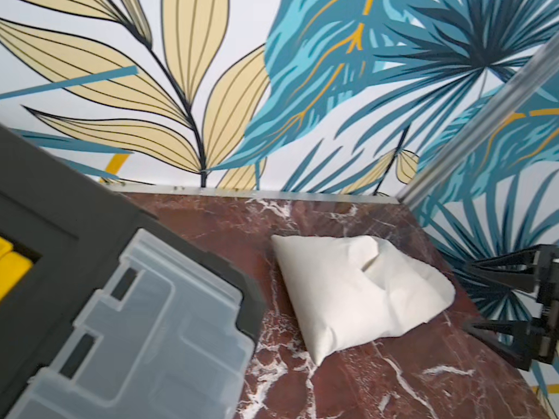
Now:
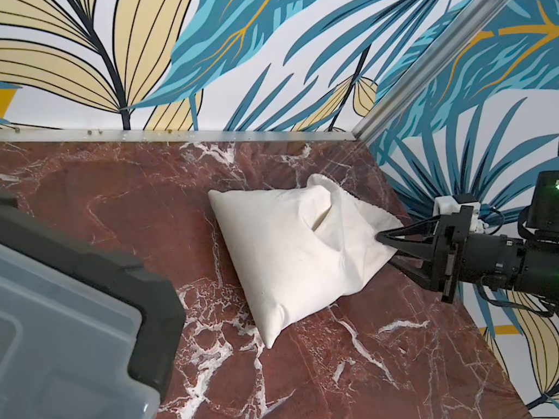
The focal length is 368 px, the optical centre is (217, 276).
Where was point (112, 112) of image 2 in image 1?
[194, 173]
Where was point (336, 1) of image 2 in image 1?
[380, 90]
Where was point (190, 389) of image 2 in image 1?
[251, 395]
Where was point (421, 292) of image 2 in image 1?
[466, 342]
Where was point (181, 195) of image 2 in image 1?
[245, 239]
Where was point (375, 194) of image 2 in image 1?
[418, 252]
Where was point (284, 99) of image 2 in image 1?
[334, 166]
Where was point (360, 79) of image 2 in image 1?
[402, 151]
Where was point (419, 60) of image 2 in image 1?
[456, 136]
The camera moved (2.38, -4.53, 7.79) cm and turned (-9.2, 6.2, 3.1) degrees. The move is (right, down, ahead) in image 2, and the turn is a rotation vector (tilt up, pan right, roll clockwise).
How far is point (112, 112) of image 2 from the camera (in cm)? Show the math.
Match in image 1: (194, 173)
Lens distortion: small, but non-square pixels can throw off triangulation
Estimated depth ≈ 45.9 cm
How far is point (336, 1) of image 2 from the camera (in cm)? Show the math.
Match in image 1: (380, 90)
Lens distortion: small, but non-square pixels can throw off triangulation
Estimated depth ≈ 47.5 cm
